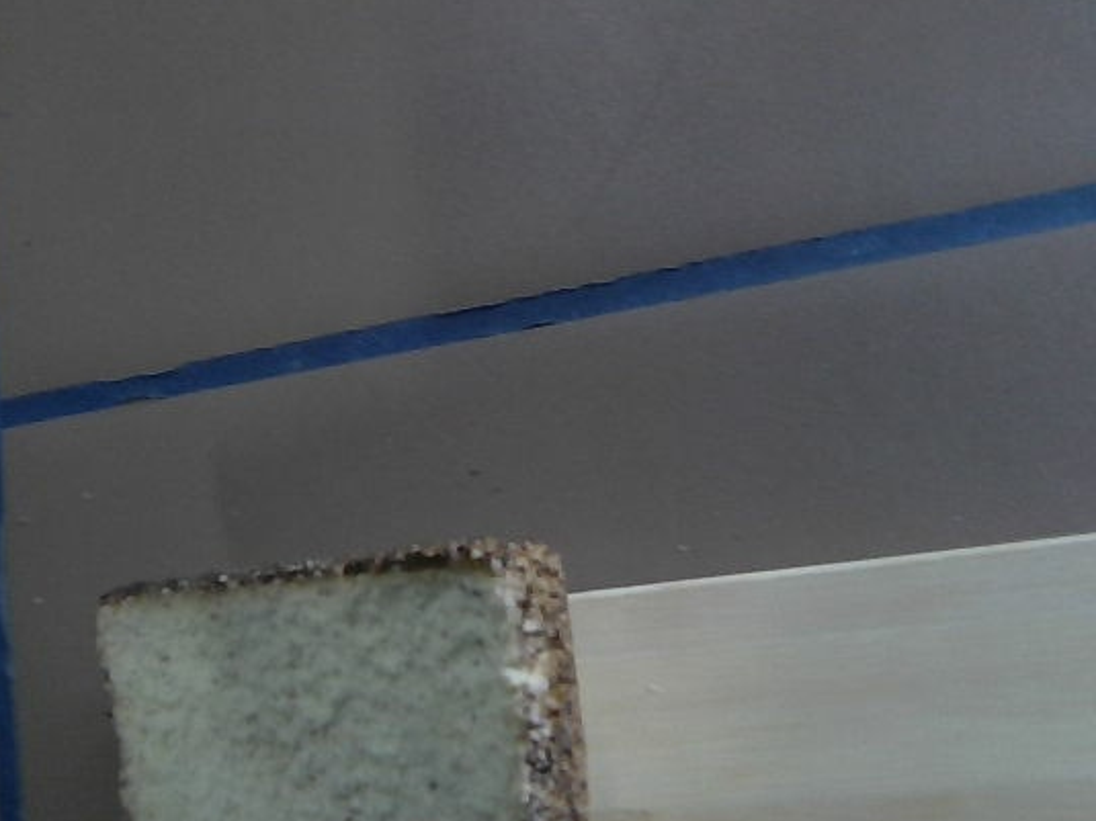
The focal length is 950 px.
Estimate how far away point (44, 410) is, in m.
0.321
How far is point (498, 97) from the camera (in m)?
0.295
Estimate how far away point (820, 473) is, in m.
0.257
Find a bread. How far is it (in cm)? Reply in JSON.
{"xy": [347, 731], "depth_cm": 15.6}
